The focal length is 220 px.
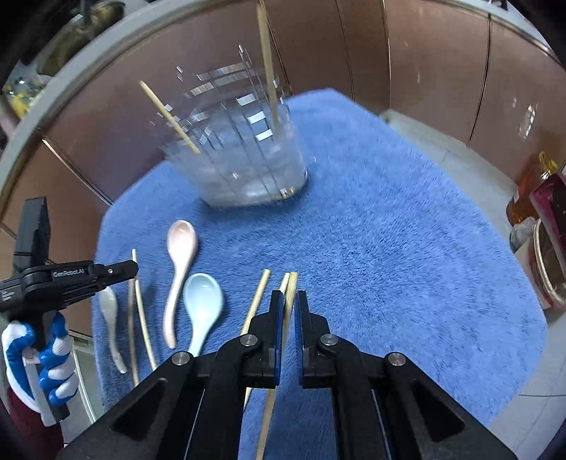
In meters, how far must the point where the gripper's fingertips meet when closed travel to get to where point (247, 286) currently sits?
0.09

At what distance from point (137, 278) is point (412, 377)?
32.6 cm

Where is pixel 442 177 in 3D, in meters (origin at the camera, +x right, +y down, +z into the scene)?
(0.190, -0.079, 0.212)

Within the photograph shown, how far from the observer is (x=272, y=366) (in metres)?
0.07

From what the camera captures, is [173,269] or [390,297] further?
[173,269]

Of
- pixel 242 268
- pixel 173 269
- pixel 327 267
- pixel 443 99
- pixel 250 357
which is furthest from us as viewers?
pixel 443 99

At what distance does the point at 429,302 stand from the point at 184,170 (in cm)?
27.8

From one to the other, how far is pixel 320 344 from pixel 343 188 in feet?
0.65

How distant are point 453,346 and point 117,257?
0.47 meters

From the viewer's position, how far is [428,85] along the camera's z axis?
0.61 m

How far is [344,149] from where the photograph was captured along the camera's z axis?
0.27 m

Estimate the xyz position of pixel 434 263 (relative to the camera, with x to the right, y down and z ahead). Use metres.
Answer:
(0.138, 0.021, 0.173)

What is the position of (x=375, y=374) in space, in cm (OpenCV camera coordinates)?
(3.0, 4.6, 6.0)

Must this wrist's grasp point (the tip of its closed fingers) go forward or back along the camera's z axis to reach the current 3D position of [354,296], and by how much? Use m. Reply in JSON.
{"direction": "forward", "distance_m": 0.052}

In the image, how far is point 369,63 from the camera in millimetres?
610

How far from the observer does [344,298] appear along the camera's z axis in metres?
0.18

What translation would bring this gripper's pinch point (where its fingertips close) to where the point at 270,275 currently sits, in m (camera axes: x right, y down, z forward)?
(-0.019, -0.003, 0.082)

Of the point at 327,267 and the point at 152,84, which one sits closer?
the point at 327,267

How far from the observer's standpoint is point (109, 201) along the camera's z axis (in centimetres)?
38.3

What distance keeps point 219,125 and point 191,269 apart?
0.535 ft

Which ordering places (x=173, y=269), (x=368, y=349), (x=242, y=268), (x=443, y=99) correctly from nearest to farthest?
(x=368, y=349)
(x=242, y=268)
(x=173, y=269)
(x=443, y=99)

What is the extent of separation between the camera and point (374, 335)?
0.527 feet

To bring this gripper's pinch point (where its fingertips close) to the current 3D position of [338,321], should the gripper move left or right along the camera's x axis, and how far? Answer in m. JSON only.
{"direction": "right", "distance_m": 0.042}

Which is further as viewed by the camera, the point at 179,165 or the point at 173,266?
the point at 173,266

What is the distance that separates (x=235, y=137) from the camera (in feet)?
0.55

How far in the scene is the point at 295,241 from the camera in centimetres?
22.2

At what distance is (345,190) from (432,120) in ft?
3.10
